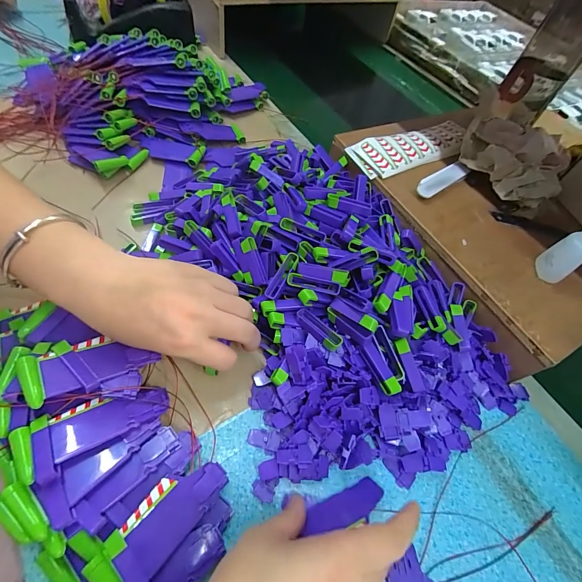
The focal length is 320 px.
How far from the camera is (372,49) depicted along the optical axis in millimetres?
779

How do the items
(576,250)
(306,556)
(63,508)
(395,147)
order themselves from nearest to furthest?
(306,556) < (63,508) < (576,250) < (395,147)

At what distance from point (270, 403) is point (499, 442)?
21.1 cm

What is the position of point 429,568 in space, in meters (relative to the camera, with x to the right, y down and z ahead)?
(0.101, 0.202, 0.233)

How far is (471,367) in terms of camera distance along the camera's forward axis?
305 mm

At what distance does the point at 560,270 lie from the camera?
1.020 feet

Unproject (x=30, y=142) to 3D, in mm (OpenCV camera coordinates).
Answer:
(-331, -188, 405)

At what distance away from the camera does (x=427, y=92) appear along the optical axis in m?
0.727

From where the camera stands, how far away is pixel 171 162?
0.416 m

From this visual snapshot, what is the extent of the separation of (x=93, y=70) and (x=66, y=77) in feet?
0.154

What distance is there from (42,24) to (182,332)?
27.65 inches

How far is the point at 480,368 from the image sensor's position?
305 millimetres

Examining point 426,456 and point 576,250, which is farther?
point 576,250

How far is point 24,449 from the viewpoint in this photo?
0.207 m

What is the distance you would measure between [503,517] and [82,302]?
0.360m

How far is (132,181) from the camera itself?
39.5 centimetres

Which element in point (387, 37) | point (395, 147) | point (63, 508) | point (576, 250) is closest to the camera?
point (63, 508)

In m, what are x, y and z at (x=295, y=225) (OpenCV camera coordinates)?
(0.005, -0.065, 0.317)

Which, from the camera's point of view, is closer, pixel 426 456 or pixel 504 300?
pixel 426 456

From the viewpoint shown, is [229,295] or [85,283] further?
[229,295]

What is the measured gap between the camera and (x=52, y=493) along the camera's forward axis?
7.82 inches

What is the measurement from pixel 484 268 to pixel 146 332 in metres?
0.317

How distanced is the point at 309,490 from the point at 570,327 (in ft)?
0.905
